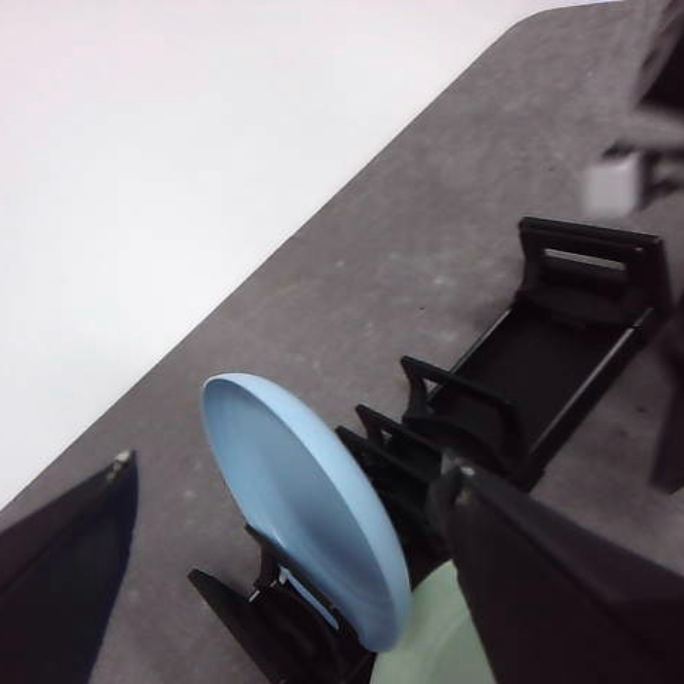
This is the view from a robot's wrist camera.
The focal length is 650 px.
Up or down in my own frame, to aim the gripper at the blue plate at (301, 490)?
down

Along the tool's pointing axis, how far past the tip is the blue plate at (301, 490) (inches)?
10.9

